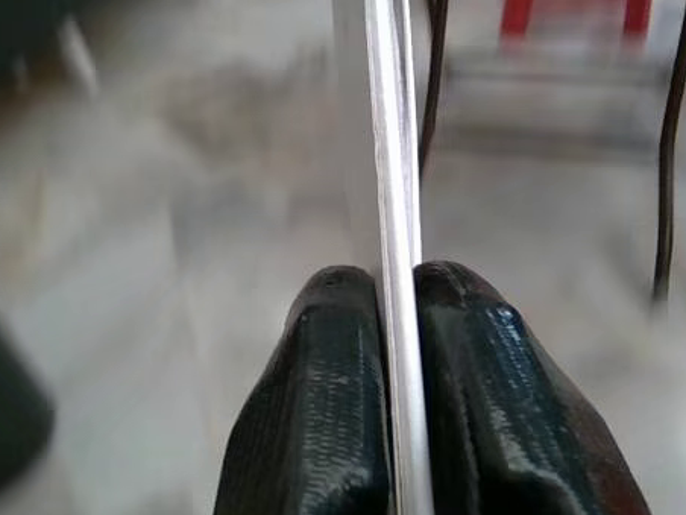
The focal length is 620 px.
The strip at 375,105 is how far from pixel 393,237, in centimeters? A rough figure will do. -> About 2 cm.
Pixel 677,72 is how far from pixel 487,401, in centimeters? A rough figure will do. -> About 98 cm.
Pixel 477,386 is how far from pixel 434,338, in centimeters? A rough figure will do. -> About 1 cm.
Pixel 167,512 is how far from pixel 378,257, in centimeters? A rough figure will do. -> About 88 cm.
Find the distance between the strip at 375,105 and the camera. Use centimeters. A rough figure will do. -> About 9 cm.
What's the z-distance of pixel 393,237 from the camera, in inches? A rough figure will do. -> About 3 in.
